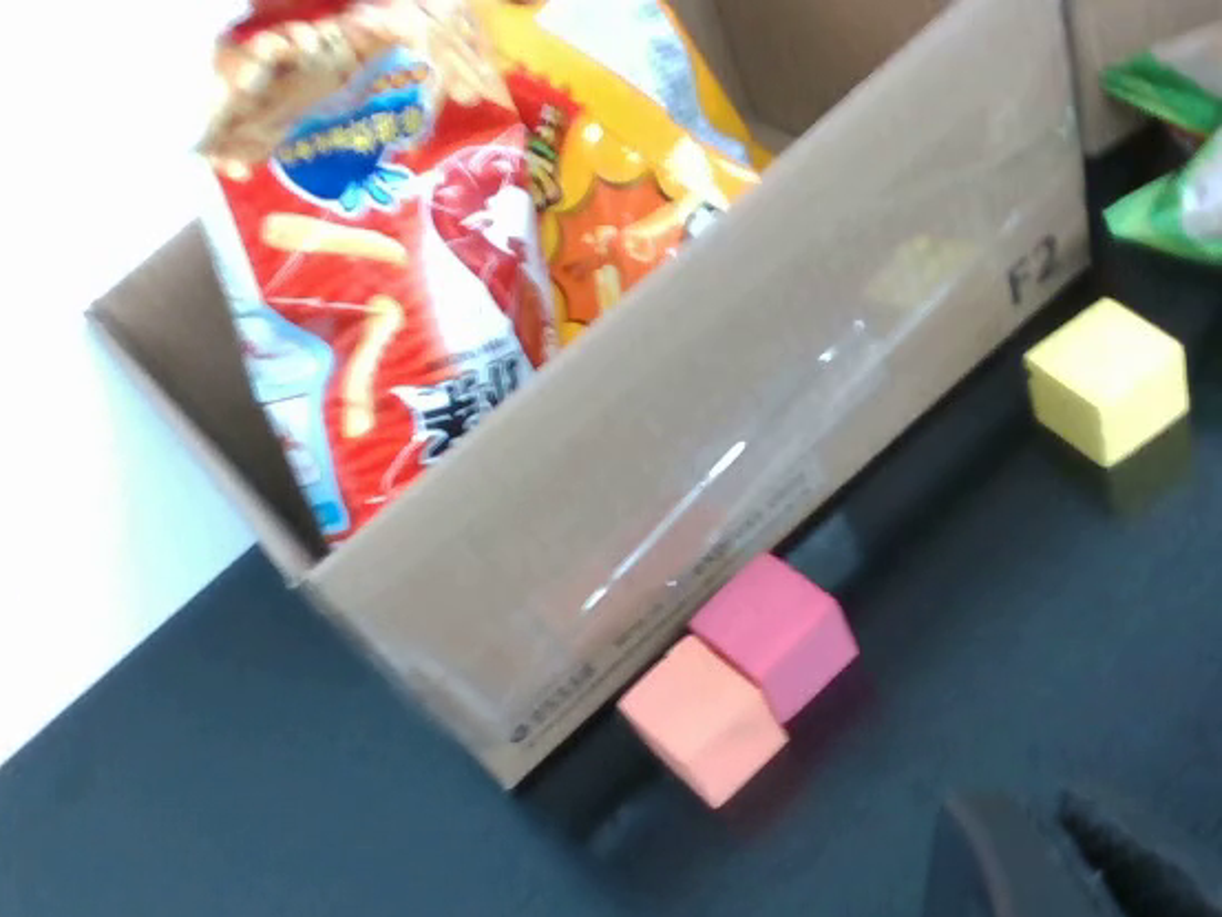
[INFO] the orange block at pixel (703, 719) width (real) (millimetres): 50
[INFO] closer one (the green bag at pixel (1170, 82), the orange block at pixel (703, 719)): orange block
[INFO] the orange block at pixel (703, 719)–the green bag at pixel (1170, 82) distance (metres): 0.32
